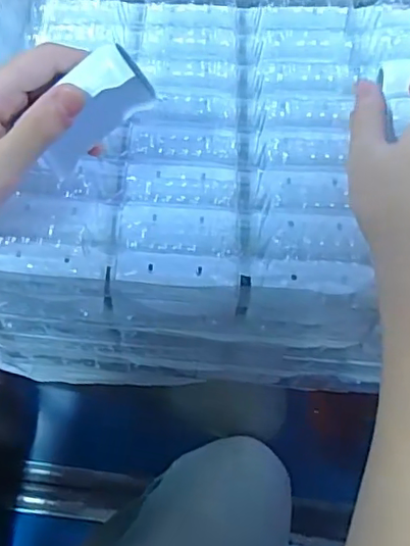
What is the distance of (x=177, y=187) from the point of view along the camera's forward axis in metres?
0.370

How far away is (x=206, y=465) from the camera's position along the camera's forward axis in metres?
0.699

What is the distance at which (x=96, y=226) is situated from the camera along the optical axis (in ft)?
1.149

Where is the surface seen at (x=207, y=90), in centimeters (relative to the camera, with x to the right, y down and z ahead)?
(0.2, -12.8, 40.4)

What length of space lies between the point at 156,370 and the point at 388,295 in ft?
0.709

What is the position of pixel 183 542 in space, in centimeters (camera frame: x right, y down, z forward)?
(-2.5, 26.6, 62.8)

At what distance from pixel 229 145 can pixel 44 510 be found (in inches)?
39.20

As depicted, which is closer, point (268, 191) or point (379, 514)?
point (379, 514)

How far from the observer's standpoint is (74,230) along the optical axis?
34.7 centimetres

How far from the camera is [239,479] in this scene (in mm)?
701

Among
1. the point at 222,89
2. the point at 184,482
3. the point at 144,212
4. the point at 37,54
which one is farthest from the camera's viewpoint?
the point at 184,482

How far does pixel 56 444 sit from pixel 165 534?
647 millimetres

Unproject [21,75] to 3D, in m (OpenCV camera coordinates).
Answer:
(-0.093, -0.101, 0.283)

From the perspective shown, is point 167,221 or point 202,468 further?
point 202,468

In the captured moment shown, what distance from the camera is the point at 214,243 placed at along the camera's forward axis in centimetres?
35.3

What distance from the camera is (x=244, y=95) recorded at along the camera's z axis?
401 millimetres

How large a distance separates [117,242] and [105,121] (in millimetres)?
77

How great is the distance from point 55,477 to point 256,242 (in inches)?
37.82

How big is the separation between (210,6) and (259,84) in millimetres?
91

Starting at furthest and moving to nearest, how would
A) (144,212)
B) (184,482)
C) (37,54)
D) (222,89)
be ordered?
1. (184,482)
2. (222,89)
3. (144,212)
4. (37,54)

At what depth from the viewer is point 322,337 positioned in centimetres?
38.4

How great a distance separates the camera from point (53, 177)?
0.317 m
